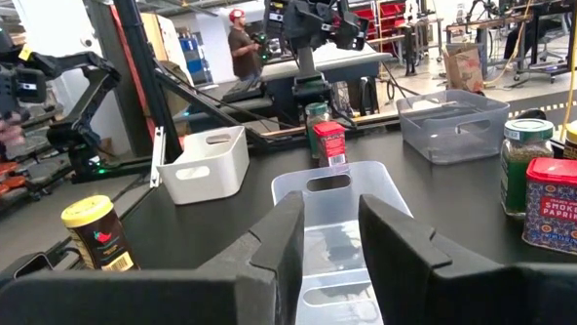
To move the green-lidded jar at <528, 133> to the centre of the picture, should it be slid left or right?
left
Which way would a fan aimed from the green-lidded jar at <528, 133> at the yellow-lidded spice jar at <89, 217> push the air, right or left as seen by the camera?
left
If a spotlight crossed the photo starting at the right edge, would it light the yellow-lidded spice jar at <89, 217> before or after lighting the centre?
after
